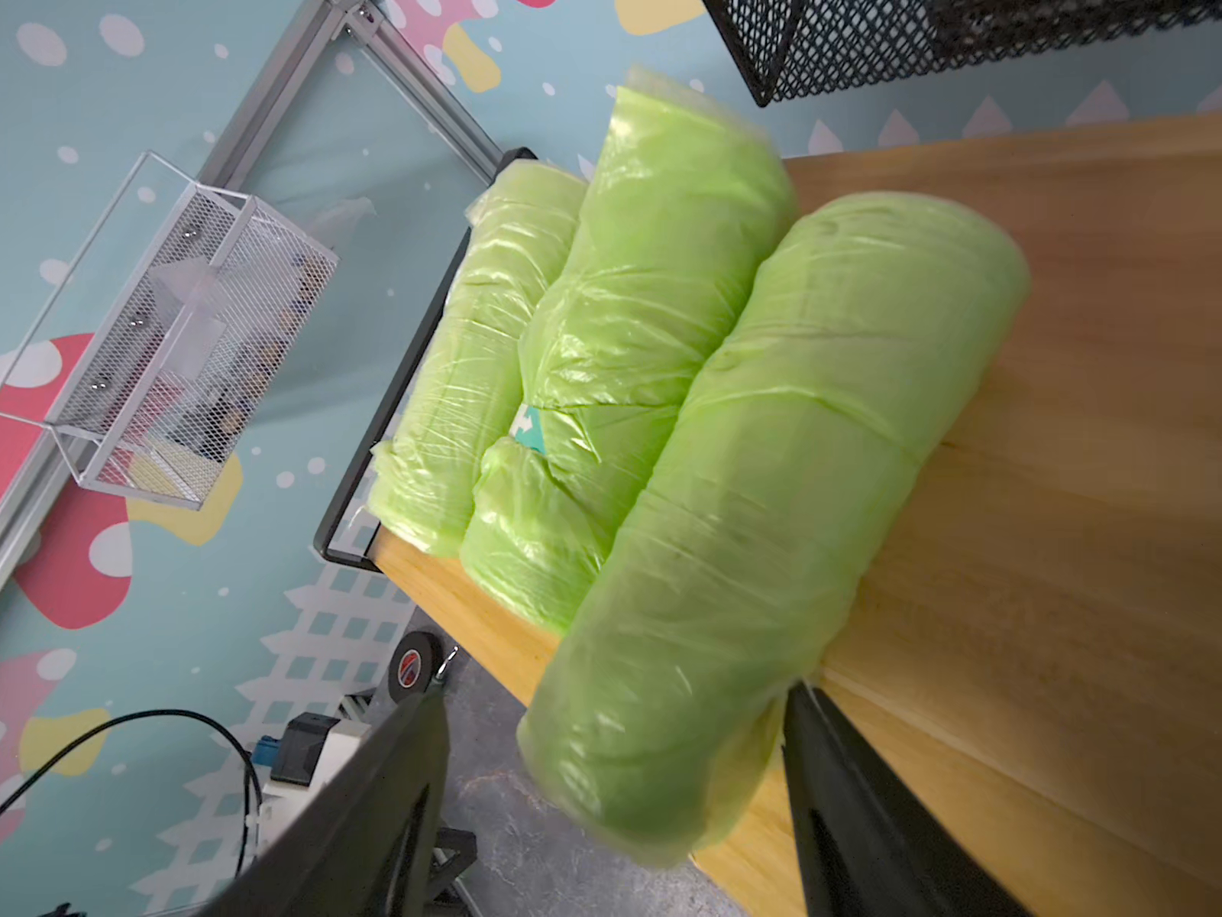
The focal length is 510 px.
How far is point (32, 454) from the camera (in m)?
0.458
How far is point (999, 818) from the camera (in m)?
0.097
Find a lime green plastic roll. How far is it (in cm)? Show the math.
Position in the image: (840, 380)
Endpoints: (590, 829), (937, 200)
Size in the image = √((937 − 590)² + (829 − 200)²) = 718 px
True size ≈ 12.8 cm
Depth = focal length × true size / size in the image = 510 × 12.8 / 718 = 9.1 cm
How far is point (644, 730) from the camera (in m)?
0.090
